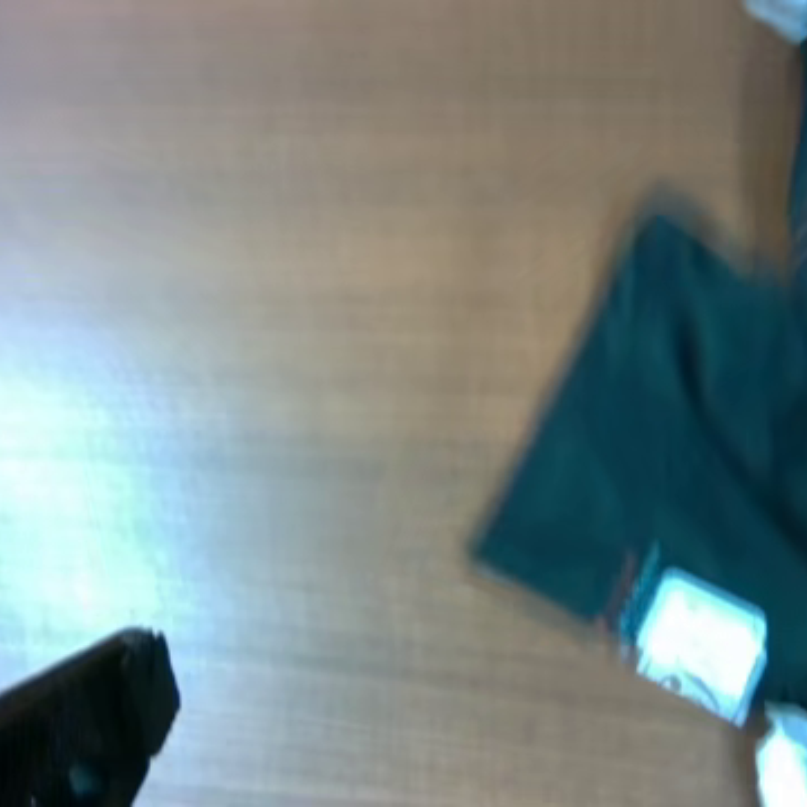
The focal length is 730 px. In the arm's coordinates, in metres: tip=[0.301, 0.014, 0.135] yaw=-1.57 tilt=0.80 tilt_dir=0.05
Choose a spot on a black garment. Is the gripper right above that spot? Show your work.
Black garment: pixel (774, 444)
Going straight down, the gripper lands at: (530, 678)
Error right in the picture: about 0.087 m
Error up in the picture: about 0.078 m
Picture right, in the arm's axes = (cos(yaw), sin(yaw)) = (cos(-1.57), sin(-1.57)) = (0.001, -1.000)
Picture up, in the arm's axes = (-sin(yaw), cos(yaw)) = (1.000, 0.001)
Move = error right * picture right + error up * picture up = 0.087 * (0.001, -1.000) + 0.078 * (1.000, 0.001) = (0.078, -0.087) m
Target = tip + move = (0.301, 0.014) + (0.078, -0.087) = (0.379, -0.073) m
Distance to move = sqrt(0.078^2 + (-0.087)^2) = 0.117 m
Lined up (within 0.02 m)? 0.117 >= 0.02, so no
